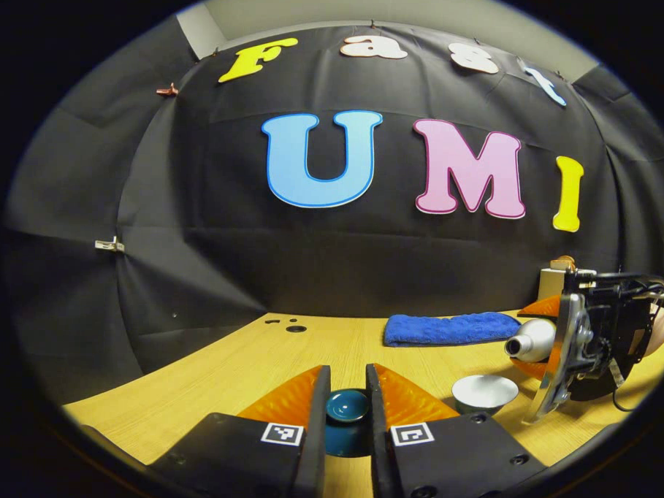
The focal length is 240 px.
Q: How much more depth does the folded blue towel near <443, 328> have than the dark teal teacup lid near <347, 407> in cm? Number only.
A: 37.0
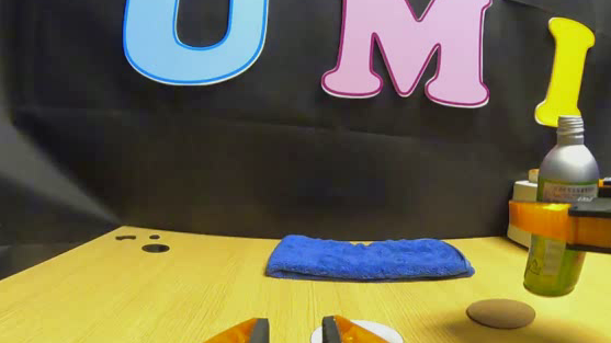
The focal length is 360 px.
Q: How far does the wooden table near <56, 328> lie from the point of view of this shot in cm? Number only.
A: 26.8
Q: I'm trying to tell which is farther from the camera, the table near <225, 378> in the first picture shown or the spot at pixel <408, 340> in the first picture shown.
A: spot at pixel <408, 340> in the first picture shown
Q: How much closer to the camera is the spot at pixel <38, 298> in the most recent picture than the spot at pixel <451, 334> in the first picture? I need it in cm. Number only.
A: 11.4
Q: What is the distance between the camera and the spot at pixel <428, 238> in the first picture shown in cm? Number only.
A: 58.3
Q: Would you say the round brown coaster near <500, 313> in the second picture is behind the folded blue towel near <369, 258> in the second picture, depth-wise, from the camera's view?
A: No
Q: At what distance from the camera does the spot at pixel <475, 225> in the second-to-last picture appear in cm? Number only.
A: 55.9
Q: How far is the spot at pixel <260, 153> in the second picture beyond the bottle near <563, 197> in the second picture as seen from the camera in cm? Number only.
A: 43.1
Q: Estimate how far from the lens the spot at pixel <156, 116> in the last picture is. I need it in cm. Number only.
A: 62.8
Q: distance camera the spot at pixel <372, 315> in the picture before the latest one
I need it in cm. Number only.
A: 63.9
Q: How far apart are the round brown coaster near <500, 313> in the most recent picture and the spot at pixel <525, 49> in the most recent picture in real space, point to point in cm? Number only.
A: 64.6
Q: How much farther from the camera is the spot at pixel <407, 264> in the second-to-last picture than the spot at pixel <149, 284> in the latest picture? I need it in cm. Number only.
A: 15.6
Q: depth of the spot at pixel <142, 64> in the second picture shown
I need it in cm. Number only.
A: 58.7
